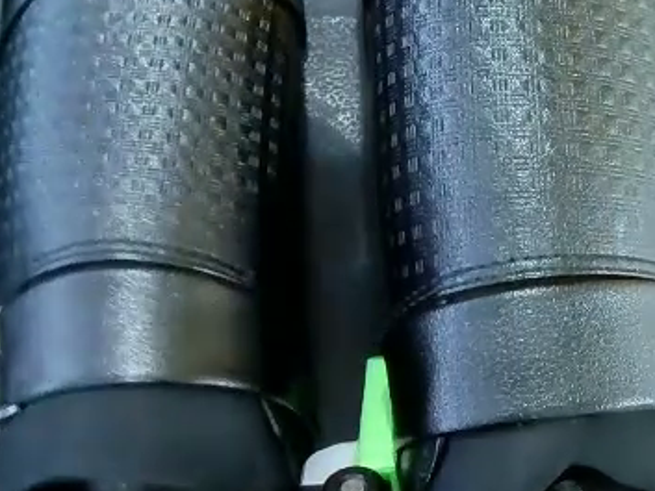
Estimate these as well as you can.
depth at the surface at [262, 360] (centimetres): 12.7
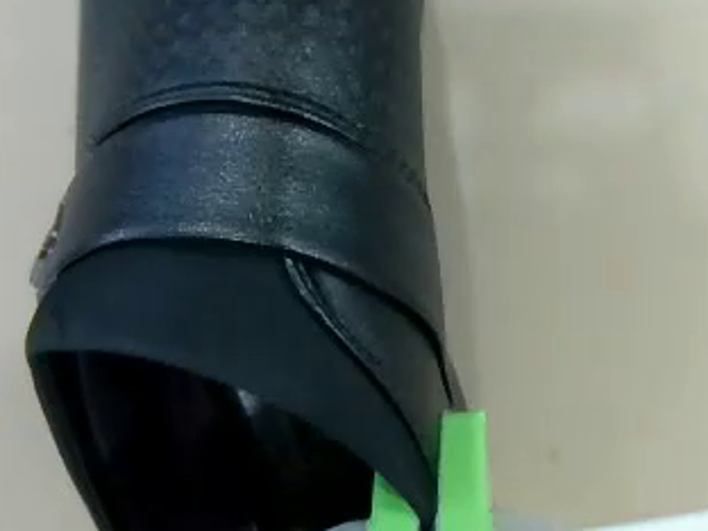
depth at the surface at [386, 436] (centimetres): 12.2
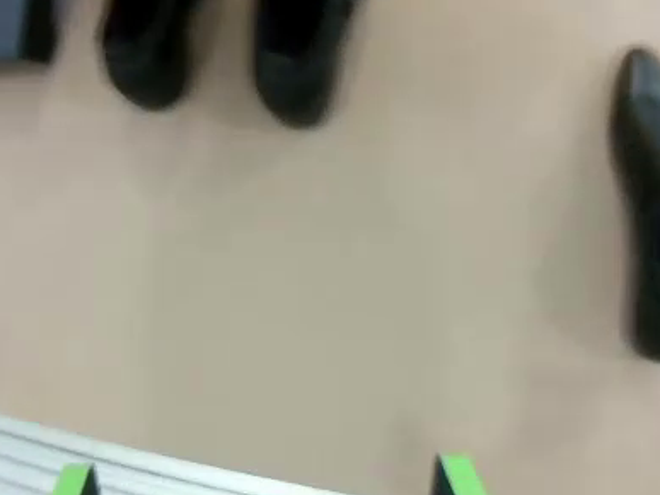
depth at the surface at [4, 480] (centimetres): 64.8
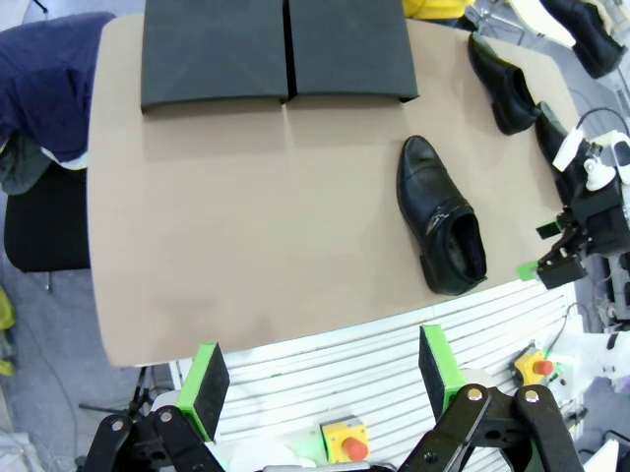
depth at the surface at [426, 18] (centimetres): 72.9
